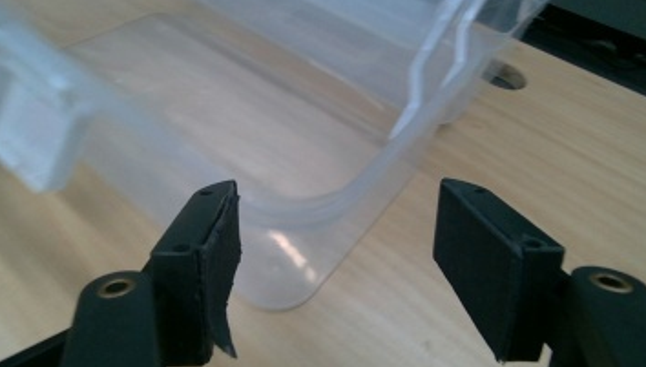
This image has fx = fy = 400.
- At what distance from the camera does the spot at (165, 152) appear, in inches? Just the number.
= 11.0
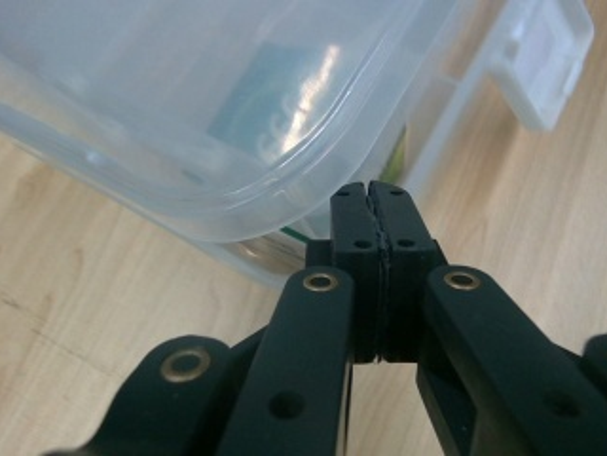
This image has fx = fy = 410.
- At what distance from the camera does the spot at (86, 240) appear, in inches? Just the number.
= 11.1
